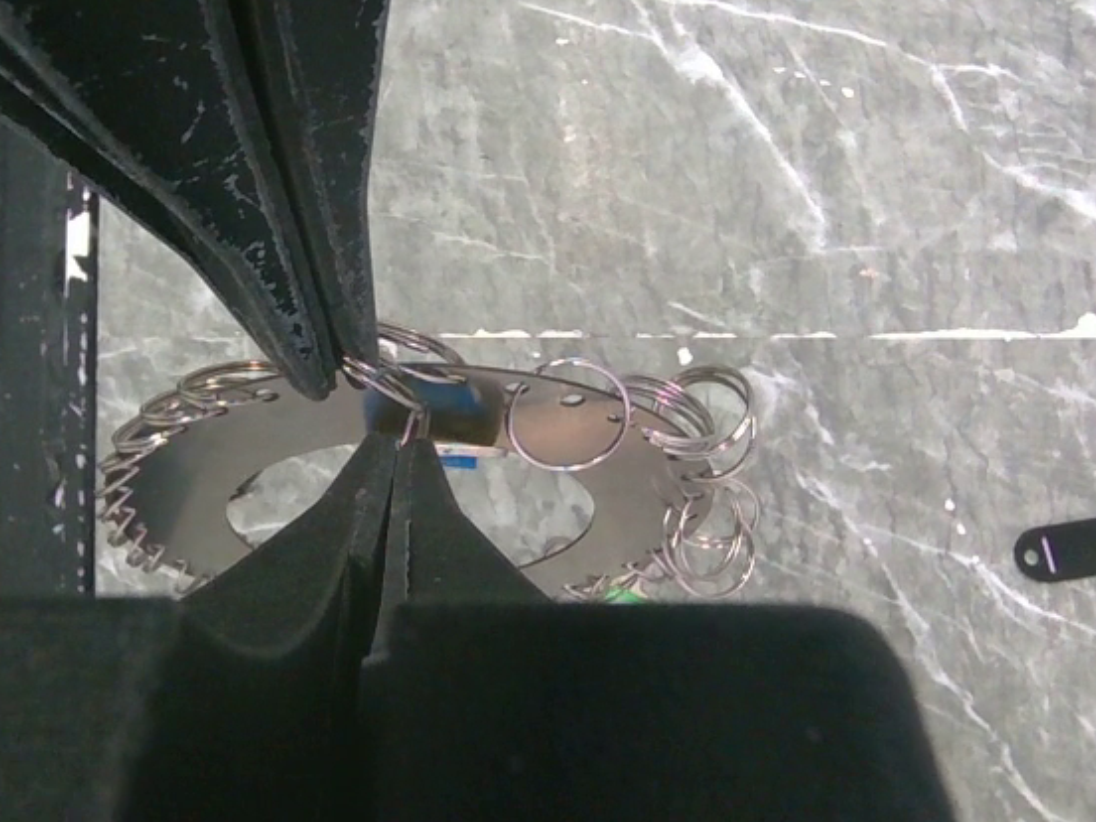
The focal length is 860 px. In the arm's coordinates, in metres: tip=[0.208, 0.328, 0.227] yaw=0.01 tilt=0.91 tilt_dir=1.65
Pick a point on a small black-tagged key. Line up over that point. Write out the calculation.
Small black-tagged key: pixel (1091, 547)
Where the gripper would land: (467, 407)
Error right in the picture ~ 0.247 m
Error up in the picture ~ -0.054 m
Picture right, in the arm's axes = (cos(yaw), sin(yaw)) = (cos(0.01), sin(0.01)) = (1.000, 0.010)
Picture up, in the arm's axes = (-sin(yaw), cos(yaw)) = (-0.010, 1.000)
Move = error right * picture right + error up * picture up = 0.247 * (1.000, 0.010) + (-0.054) * (-0.010, 1.000) = (0.248, -0.052) m
Target = tip + move = (0.208, 0.328) + (0.248, -0.052) = (0.456, 0.276) m
Distance to move = sqrt(0.248**2 + (-0.052)**2) = 0.253 m
Lined up already (within 0.02 m)? 0.253 >= 0.02, so no
